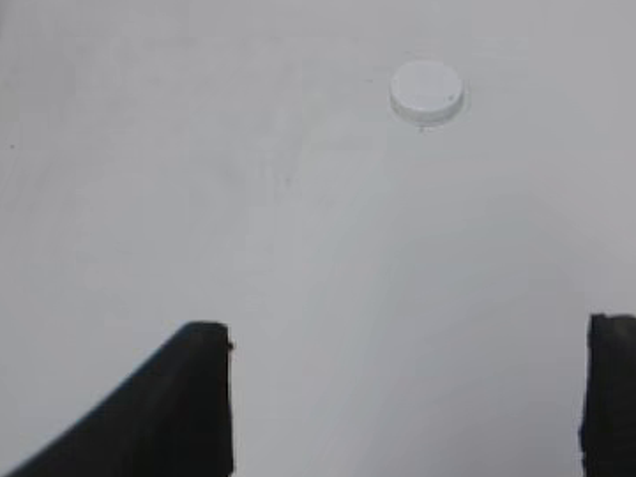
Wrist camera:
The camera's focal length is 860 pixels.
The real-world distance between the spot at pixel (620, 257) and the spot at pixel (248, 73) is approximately 22 centimetres.
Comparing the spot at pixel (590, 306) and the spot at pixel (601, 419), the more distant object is the spot at pixel (590, 306).
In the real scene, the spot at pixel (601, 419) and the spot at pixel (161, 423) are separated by 5 centimetres, point to point.
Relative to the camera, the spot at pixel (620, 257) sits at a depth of 40 centimetres.
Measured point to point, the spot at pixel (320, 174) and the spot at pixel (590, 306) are 15 centimetres apart.
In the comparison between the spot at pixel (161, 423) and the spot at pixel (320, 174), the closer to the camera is the spot at pixel (161, 423).
